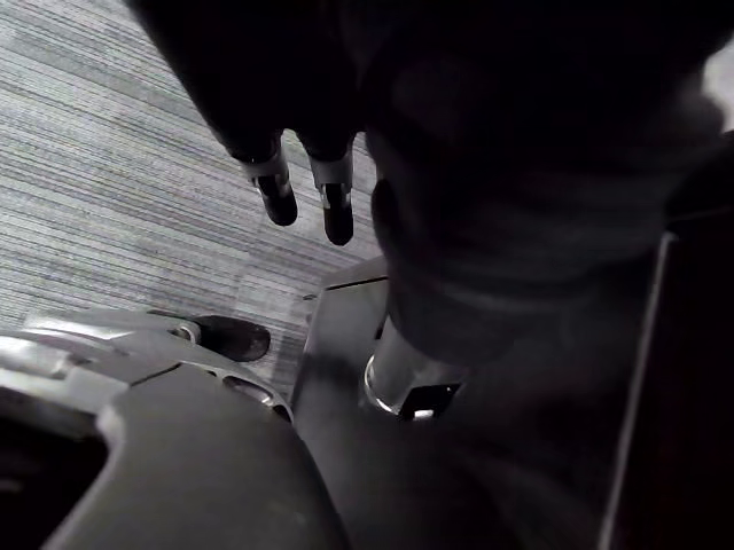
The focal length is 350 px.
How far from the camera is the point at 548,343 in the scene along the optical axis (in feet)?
0.30

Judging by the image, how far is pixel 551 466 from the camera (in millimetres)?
81

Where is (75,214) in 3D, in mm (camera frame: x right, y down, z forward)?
(-427, -103, 493)

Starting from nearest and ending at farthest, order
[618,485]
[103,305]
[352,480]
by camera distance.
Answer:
[618,485]
[352,480]
[103,305]

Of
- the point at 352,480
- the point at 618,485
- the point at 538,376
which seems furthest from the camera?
the point at 352,480

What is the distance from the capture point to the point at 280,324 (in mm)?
584

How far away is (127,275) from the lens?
51.5 centimetres

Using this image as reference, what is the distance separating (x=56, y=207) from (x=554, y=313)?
644 mm

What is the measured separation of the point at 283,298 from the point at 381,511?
1.554 ft

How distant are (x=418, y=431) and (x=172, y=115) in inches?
23.55

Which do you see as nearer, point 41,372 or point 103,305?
point 41,372

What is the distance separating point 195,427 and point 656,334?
3.93 inches

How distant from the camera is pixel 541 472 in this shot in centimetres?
8.2

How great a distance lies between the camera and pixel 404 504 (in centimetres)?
13.2

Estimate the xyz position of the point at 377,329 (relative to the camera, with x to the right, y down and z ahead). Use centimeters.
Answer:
(0.1, 2.4, 20.0)

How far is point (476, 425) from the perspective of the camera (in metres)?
0.11

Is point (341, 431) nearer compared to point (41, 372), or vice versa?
point (41, 372)

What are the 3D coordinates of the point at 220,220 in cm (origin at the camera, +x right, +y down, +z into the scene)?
(-24.7, -10.5, 55.1)

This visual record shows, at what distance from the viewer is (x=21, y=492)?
4.40 inches

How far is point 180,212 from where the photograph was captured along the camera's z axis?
534mm

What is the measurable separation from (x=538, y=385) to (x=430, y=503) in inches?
2.36

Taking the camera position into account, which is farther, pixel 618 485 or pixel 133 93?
pixel 133 93

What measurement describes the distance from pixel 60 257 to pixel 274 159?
1.733ft
